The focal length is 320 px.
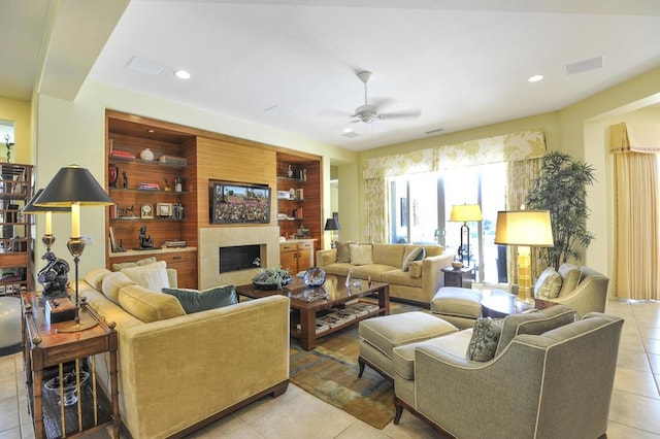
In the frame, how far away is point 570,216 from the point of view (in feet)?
14.9

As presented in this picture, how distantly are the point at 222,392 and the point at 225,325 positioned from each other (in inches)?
17.0

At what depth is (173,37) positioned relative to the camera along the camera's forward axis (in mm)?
3021

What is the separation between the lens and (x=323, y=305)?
3.26m

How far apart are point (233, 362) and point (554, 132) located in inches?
230

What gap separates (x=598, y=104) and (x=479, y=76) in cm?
201

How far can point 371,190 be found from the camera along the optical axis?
25.3ft

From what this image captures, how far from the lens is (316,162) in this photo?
730 cm

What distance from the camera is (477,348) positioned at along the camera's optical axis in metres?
1.64

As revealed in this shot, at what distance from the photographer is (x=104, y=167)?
4.15 meters

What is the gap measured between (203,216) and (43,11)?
9.96 ft

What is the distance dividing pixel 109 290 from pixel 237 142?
381cm

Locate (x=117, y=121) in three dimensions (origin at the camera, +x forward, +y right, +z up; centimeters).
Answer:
(437, -295, 136)

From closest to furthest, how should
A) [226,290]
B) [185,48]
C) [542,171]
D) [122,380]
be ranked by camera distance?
[122,380] < [226,290] < [185,48] < [542,171]

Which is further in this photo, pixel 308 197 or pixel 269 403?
pixel 308 197

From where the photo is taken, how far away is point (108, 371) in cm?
201

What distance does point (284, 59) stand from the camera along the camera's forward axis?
3434mm

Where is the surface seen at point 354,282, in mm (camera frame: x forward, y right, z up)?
(4238, 325, -851)

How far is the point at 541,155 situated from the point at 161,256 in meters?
6.30

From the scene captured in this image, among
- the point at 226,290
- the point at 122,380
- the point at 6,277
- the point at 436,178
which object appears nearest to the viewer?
the point at 122,380

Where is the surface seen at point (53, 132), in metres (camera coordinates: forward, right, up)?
(3.74, -3.28, 1.03)

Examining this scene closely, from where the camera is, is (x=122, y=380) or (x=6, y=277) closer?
(x=122, y=380)

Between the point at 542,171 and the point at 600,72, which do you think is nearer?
the point at 600,72
